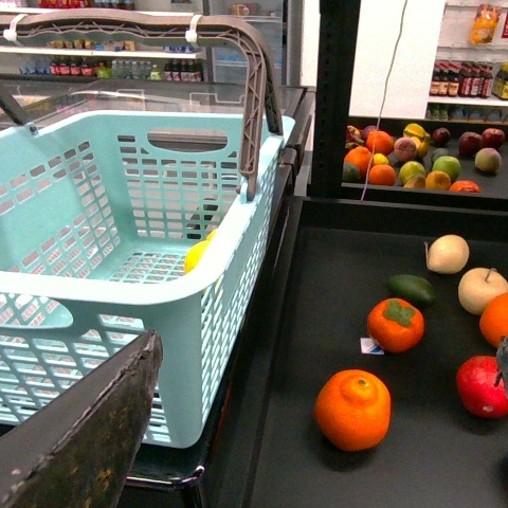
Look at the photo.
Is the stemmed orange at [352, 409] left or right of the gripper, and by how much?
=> 6.2 centimeters right.
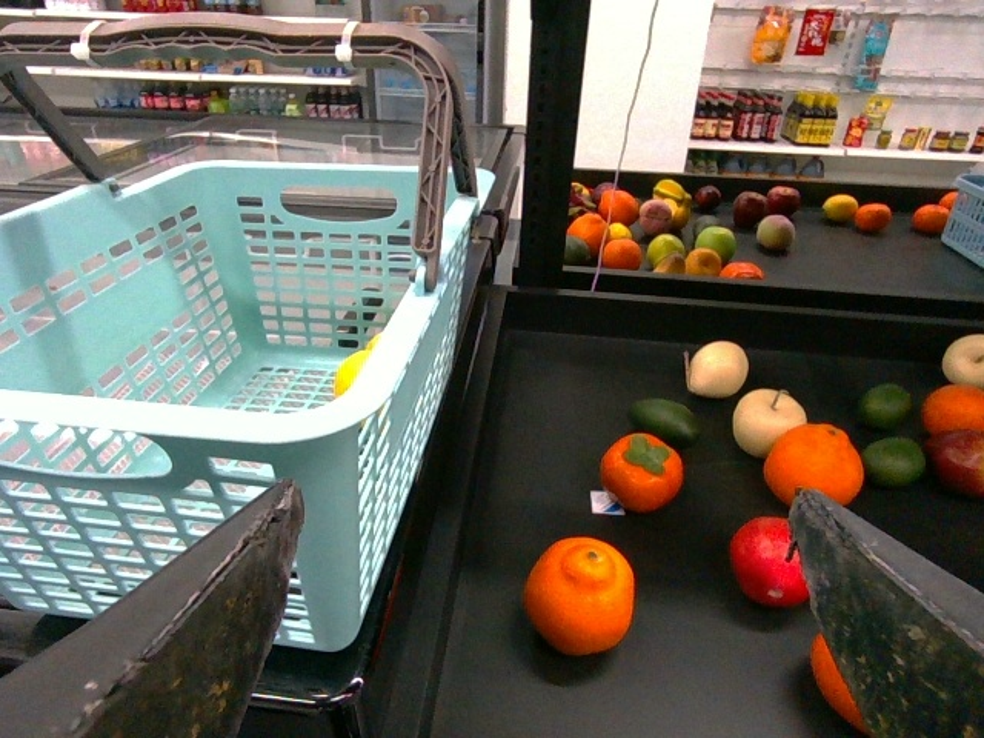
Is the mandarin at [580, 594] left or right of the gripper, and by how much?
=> 6.2 centimeters right.
